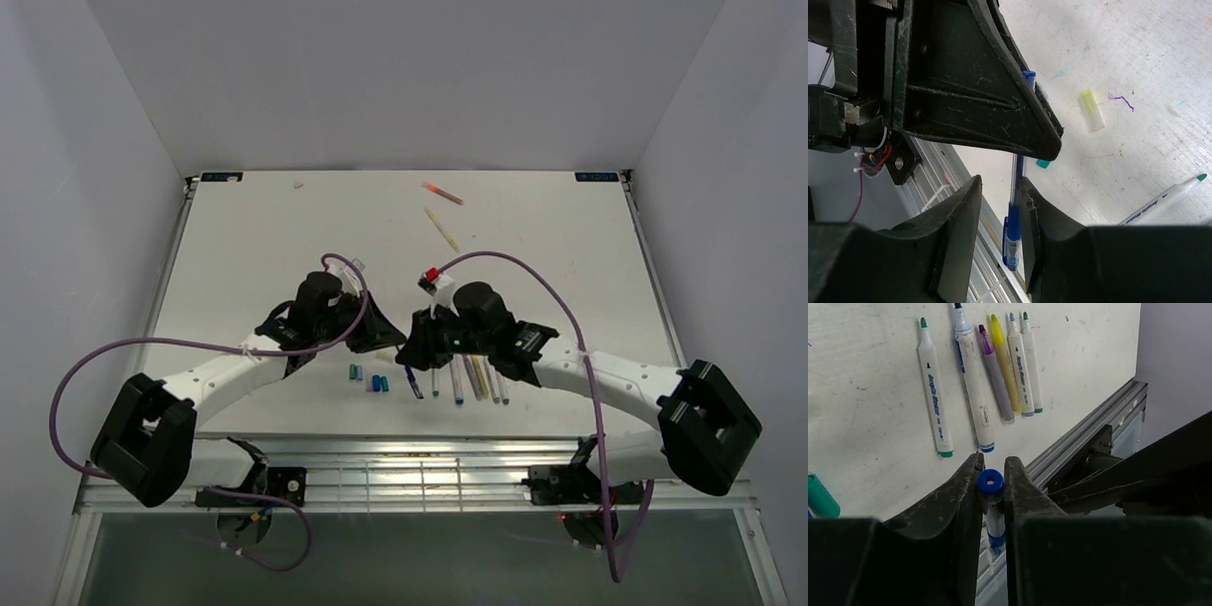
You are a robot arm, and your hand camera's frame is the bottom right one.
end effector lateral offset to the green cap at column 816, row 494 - Left 10.7 centimetres.
